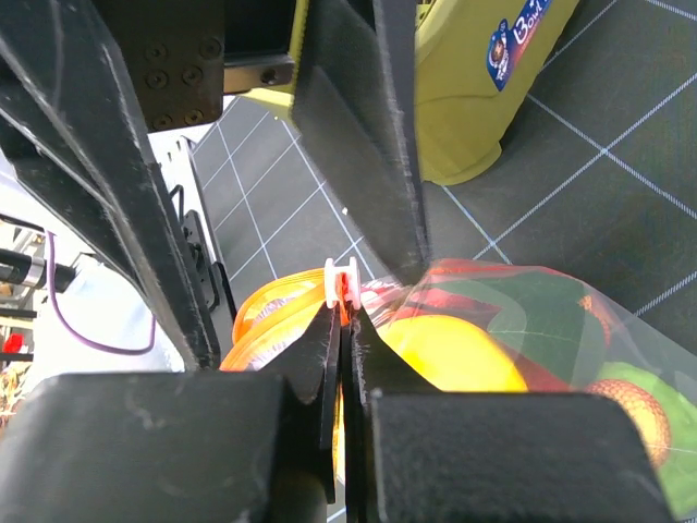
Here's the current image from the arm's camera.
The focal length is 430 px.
Seen from the camera, of the spot at <451, 183> and the spot at <559, 250> the further one is the spot at <451, 183>.
The nearer to the camera, of the spot at <234, 187> and the spot at <179, 19>, is the spot at <179, 19>.
Measured in 3D, the distance from the spot at <175, 196> to the spot at <179, 19> is 66.9 centimetres.
